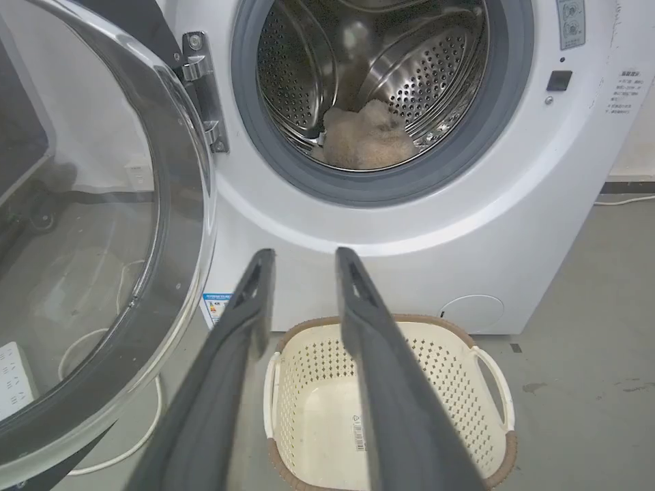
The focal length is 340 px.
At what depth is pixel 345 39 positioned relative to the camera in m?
0.680

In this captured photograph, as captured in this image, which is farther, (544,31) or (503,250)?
(503,250)

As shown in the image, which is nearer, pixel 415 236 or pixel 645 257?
pixel 415 236

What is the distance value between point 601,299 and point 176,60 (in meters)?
0.926

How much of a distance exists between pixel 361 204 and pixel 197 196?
10.91 inches

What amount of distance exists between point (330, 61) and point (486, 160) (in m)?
0.436

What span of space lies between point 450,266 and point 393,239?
0.336ft

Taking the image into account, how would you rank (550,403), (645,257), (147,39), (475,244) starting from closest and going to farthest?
1. (147,39)
2. (475,244)
3. (550,403)
4. (645,257)

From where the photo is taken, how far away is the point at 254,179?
46.7 centimetres

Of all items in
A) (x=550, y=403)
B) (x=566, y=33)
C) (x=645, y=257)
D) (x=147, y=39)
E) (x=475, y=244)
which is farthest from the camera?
(x=645, y=257)

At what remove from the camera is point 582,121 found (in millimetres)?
391

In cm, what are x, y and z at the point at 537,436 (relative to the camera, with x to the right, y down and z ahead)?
(33.6, 30.6, 54.2)

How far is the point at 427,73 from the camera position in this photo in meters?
0.672

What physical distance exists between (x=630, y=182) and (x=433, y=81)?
0.802 m

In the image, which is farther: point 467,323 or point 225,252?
point 467,323

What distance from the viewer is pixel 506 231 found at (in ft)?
1.610

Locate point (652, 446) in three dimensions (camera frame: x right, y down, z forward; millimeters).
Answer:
(512, 316, 519)

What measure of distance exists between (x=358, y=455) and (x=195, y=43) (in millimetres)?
606

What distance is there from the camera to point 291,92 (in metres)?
0.744

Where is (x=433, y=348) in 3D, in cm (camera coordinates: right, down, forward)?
(17.2, 16.8, 55.5)

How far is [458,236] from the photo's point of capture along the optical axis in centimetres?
49.9

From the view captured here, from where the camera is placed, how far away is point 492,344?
2.206ft

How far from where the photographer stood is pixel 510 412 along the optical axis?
40.8 centimetres
